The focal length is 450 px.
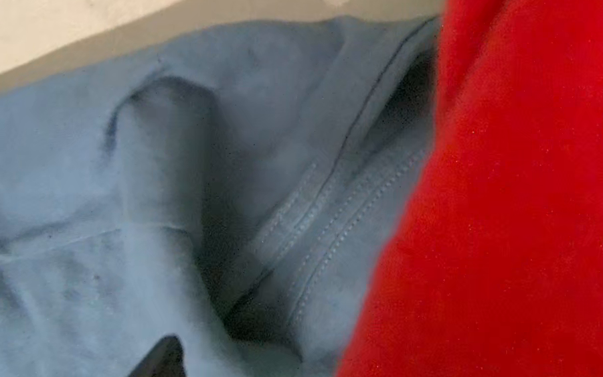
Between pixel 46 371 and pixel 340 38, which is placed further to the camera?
pixel 46 371

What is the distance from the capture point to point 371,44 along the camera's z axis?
5.53 inches

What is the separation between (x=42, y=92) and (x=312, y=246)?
115mm

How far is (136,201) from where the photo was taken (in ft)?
0.49

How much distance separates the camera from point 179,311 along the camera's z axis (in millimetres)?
140

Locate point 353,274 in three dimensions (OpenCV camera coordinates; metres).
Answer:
(0.018, 0.027, 0.161)

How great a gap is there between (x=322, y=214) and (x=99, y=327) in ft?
0.32

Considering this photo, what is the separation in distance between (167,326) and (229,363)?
0.02 metres

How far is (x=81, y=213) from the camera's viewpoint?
0.19m

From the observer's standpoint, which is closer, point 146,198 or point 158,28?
point 146,198

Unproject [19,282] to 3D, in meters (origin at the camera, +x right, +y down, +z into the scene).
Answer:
(-0.112, 0.034, 0.196)

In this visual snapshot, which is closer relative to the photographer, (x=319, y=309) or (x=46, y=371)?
(x=319, y=309)

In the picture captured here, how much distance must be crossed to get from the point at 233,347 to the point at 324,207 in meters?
0.05

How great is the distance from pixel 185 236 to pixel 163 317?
23 millimetres

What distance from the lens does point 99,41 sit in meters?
0.18

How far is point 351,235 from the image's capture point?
0.525ft

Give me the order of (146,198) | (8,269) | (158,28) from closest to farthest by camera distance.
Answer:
(146,198) → (158,28) → (8,269)

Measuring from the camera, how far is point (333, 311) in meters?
0.16

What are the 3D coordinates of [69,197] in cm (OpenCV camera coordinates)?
(-9.0, 0.2, 18.7)

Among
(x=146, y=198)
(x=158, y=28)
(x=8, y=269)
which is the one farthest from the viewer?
(x=8, y=269)

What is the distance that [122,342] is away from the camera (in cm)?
18.5

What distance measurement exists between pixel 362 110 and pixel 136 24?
4.00 inches

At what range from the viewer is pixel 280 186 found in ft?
0.54
